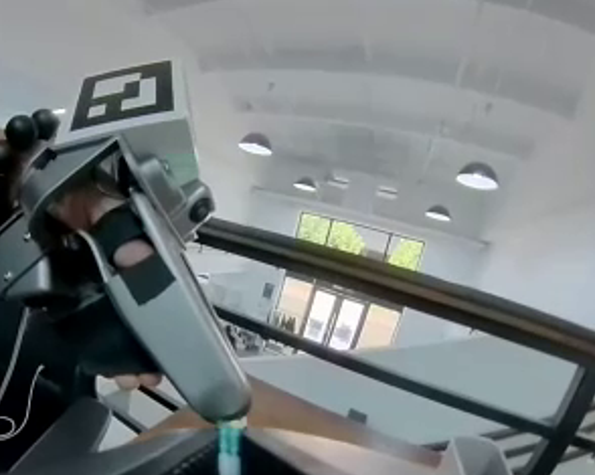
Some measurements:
1. Calculate the distance from the spot at pixel (23, 63) to the spot at pixel (223, 411).
a: 327.8 centimetres
b: 461.8 centimetres
b
2. Calculate the distance from the spot at pixel (468, 467) to the spot at pixel (100, 83).
a: 119.5 centimetres
b: 60.4 centimetres
c: 236.3 centimetres
b
3. Calculate the distance from the spot at pixel (144, 219) to the spot at pixel (302, 106).
a: 284.9 centimetres
b: 577.6 centimetres
b
4. Would you say the spot at pixel (144, 219) is behind the spot at pixel (434, 362), depth-wise, from the camera's view?
a: No
b: Yes
a
5. Which object has the greater depth, the spot at pixel (100, 83) or the spot at pixel (468, 467)?
a: the spot at pixel (100, 83)
b: the spot at pixel (468, 467)
b
6. Which one is closer up, the spot at pixel (302, 106) or the spot at pixel (23, 63)?
a: the spot at pixel (302, 106)
b: the spot at pixel (23, 63)
b
7. What depth would a depth sensor at the camera report for the spot at pixel (223, 411)?
a: 4.9 centimetres
b: 20.9 centimetres
c: 10.1 centimetres
d: 2.4 centimetres
c
